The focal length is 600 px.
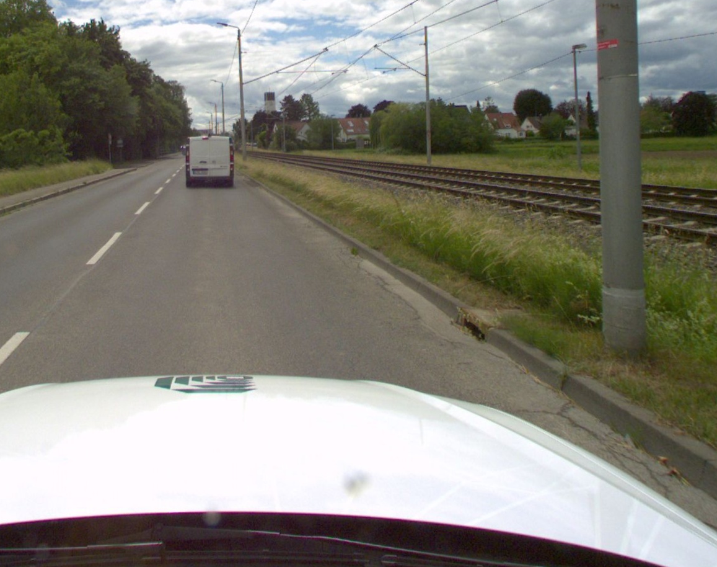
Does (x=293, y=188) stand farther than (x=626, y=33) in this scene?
Yes

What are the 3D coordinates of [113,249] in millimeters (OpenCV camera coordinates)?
(-3594, -388, 8464)

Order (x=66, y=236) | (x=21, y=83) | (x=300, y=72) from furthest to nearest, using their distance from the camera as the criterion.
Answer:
(x=21, y=83), (x=300, y=72), (x=66, y=236)

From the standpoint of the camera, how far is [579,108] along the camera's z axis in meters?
28.0

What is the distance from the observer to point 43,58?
138 ft

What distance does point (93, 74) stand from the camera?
1816 inches

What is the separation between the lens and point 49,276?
265 inches

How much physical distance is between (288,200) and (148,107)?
52519mm

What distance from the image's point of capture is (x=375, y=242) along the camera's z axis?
8.85 m

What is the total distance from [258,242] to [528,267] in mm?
4800

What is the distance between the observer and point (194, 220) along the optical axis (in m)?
12.0

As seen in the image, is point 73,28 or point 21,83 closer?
point 21,83

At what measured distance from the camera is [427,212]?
8.15 metres

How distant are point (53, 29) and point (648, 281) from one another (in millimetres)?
55848

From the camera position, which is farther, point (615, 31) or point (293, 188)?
point (293, 188)

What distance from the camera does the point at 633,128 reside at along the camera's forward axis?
14.2ft

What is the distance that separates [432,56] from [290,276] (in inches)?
1300

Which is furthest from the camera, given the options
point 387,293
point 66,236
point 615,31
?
point 66,236

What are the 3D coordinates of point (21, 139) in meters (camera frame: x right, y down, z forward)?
(-26.01, -10.41, 41.59)

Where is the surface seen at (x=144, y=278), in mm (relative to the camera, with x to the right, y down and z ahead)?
(-2452, 15, 6742)

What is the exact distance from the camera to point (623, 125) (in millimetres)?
4268

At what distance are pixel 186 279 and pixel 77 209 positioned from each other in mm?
9335

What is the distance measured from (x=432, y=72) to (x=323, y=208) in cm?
2700
